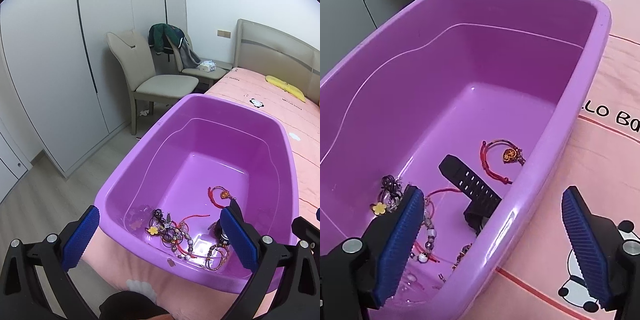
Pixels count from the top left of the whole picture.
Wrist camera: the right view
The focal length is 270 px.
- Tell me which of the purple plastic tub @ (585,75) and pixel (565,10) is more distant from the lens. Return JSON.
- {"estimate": "pixel (565,10)"}
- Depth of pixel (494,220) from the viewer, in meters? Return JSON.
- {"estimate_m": 0.142}
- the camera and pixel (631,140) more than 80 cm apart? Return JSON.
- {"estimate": false}
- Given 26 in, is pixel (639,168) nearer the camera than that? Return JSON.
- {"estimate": true}
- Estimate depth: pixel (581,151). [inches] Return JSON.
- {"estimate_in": 14.1}
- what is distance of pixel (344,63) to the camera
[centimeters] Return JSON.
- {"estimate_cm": 26.5}
